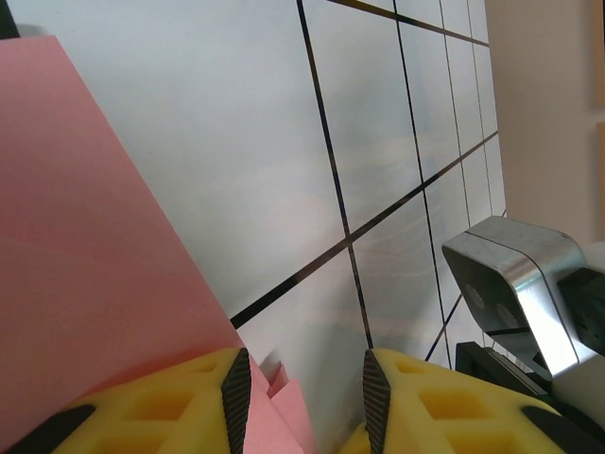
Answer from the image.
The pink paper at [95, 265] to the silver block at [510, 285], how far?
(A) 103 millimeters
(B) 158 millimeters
A
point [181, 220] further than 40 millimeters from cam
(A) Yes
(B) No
A
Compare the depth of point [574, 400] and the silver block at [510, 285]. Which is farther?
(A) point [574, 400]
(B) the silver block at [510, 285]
A
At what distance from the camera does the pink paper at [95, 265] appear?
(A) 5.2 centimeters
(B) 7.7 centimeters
B
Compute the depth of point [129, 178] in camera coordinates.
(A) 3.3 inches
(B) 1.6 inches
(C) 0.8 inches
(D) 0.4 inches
A
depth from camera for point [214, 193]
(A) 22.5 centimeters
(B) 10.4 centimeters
B
